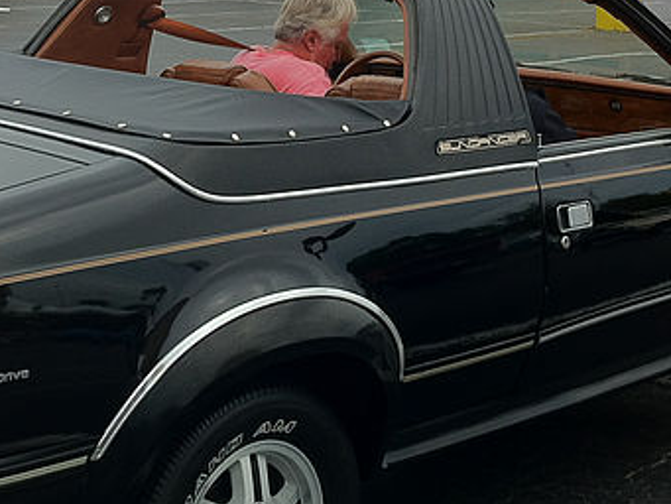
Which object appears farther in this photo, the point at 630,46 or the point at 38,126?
the point at 630,46

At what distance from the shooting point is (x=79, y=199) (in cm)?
284

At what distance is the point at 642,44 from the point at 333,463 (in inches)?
86.4

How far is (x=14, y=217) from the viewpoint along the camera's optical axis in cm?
274

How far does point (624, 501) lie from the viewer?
14.5 ft

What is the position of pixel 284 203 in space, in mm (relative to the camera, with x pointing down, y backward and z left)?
(-109, -3169, 116)

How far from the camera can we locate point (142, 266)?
286cm

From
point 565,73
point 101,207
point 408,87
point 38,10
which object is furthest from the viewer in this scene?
point 38,10

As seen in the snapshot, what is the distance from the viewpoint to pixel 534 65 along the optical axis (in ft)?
18.2

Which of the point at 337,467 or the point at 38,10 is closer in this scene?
the point at 337,467

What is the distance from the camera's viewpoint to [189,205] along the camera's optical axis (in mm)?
2983

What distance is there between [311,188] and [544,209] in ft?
2.64

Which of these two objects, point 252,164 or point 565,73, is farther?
point 565,73

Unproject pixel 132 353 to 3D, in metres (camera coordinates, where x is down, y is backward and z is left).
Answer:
(0.20, -2.83, 0.41)

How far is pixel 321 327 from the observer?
3.10 m

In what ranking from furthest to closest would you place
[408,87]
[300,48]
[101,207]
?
[300,48]
[408,87]
[101,207]

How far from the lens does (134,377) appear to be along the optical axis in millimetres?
2825

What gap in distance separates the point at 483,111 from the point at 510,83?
161mm

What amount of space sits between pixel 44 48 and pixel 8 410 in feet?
7.20

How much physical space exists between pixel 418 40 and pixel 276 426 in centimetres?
112

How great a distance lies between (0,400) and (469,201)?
1.40 metres

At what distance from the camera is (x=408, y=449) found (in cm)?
356

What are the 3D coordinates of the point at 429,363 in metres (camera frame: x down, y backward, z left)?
(0.27, -3.50, -0.23)
